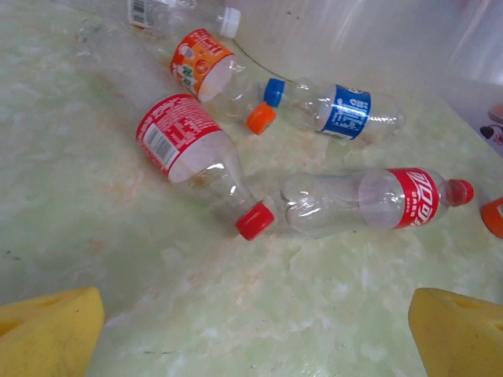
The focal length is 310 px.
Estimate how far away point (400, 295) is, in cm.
29.9
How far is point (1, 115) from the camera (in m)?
0.258
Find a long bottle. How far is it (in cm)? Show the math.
Position in the image: (196, 155)
Edges: (146, 152), (200, 105)
Size in the image = √((200 - 146)² + (152 - 105)²) = 72 px
Physical size ≈ 5.9 cm
Distance from the camera = focal length · physical size / size in the image = 310 · 5.9 / 72 = 25.4 cm
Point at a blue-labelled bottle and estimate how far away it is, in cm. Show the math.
Position in the image: (365, 118)
Edges: (264, 98), (402, 126)
Size in the image = √((402 - 264)² + (126 - 98)²) = 141 px
Physical size ≈ 15.6 cm
Distance from the camera = focal length · physical size / size in the image = 310 · 15.6 / 141 = 34.3 cm
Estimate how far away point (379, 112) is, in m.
0.335
